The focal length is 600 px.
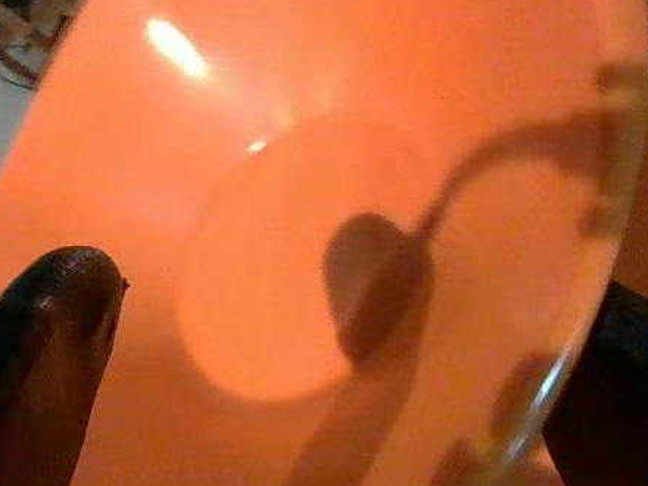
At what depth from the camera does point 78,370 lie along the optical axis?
0.08m

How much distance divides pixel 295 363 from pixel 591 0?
0.11m

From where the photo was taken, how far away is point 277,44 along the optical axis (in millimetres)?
201

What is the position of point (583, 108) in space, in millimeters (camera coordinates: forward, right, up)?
(78, 32, 17)

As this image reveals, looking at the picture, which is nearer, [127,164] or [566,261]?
[566,261]

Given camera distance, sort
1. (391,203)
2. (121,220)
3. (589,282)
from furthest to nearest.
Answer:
(121,220), (391,203), (589,282)

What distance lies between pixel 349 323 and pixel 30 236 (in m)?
0.12

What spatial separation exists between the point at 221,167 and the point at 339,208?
5.8 cm

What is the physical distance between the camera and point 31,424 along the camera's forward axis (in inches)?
2.66

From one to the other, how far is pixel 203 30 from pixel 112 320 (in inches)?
5.67

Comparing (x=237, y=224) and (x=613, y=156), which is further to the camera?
(x=237, y=224)

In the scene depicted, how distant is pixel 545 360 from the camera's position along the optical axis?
0.227 ft

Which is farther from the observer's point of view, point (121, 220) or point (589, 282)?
point (121, 220)

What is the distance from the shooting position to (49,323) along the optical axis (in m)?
0.07

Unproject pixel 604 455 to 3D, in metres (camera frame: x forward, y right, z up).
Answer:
(0.079, 0.035, -0.027)

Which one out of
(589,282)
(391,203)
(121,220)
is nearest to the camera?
(589,282)

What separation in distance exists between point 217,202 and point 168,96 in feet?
0.15

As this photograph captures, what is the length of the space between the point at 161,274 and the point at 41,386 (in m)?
0.14

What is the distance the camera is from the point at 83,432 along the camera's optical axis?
3.49 inches

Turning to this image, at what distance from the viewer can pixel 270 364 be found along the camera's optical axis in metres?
0.17

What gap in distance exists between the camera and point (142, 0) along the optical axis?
0.21 metres

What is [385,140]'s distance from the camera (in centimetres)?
17.0

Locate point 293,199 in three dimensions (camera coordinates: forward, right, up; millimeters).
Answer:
(185, -10, 13)
